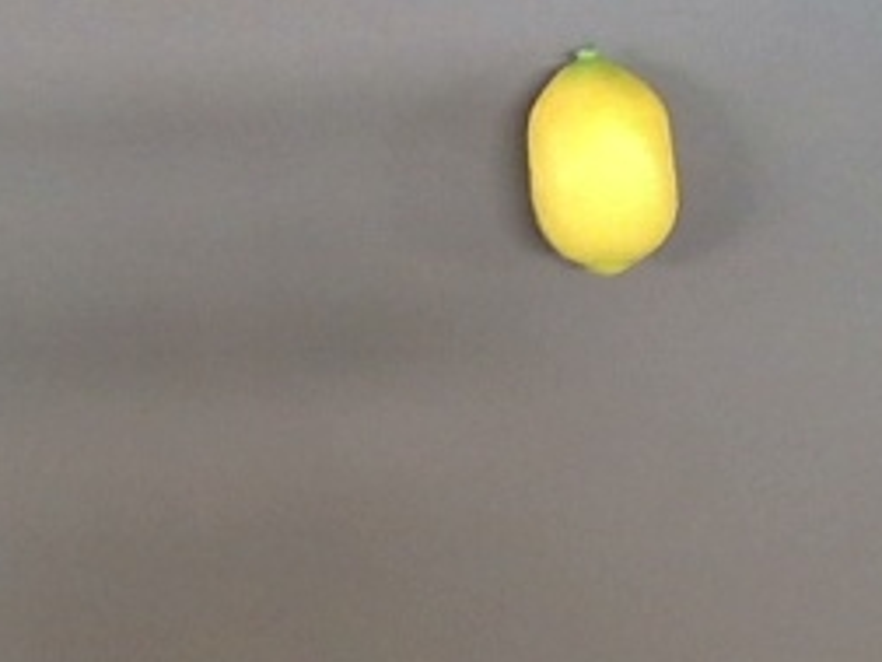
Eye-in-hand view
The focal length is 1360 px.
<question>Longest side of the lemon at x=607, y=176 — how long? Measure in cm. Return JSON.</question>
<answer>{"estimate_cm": 8.6}</answer>
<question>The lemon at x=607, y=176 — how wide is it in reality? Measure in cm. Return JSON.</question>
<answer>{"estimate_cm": 5.6}</answer>
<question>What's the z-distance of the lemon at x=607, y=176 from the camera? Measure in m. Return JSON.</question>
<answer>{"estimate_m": 0.531}</answer>
